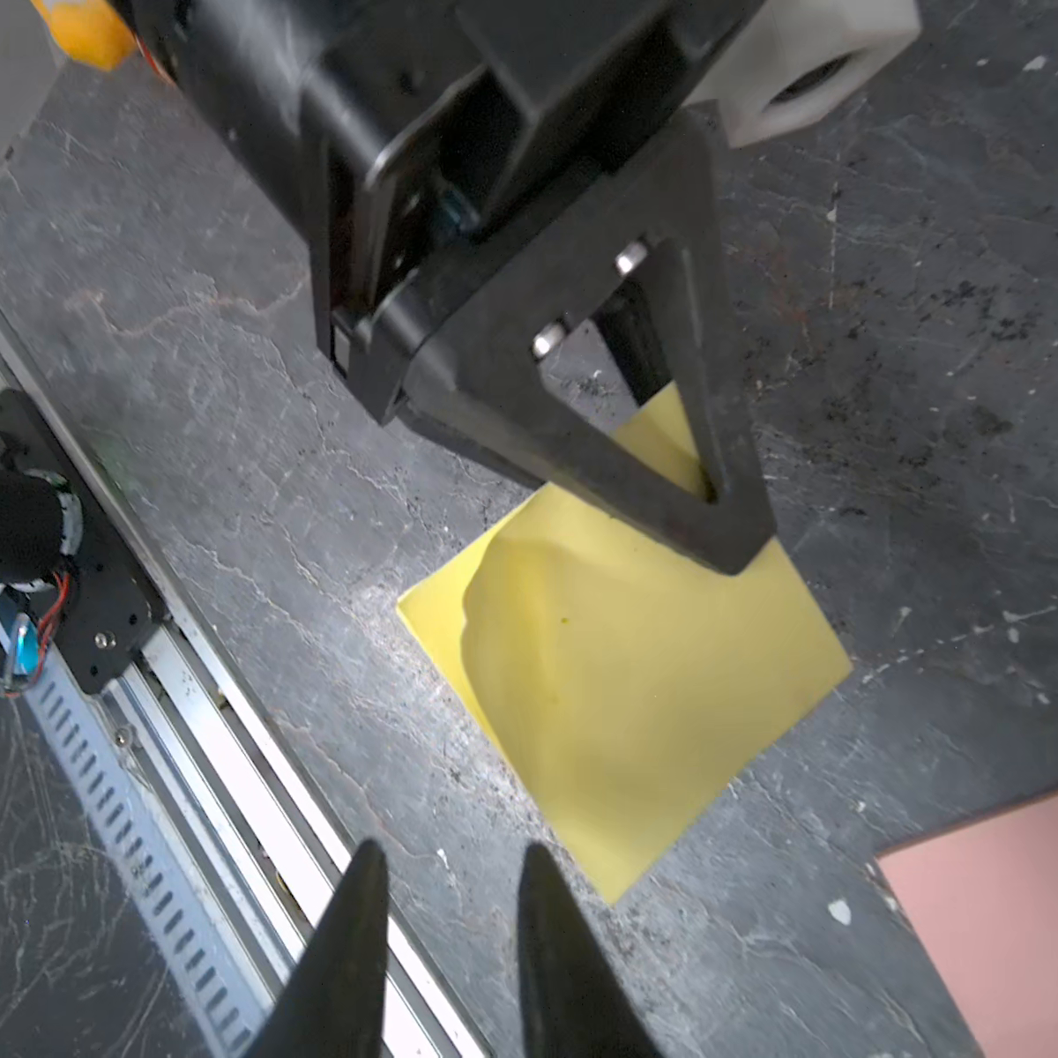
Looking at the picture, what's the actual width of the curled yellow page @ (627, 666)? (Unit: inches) Around 3.0 inches across.
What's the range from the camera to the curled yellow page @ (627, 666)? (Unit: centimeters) It's about 12.7 centimeters away.
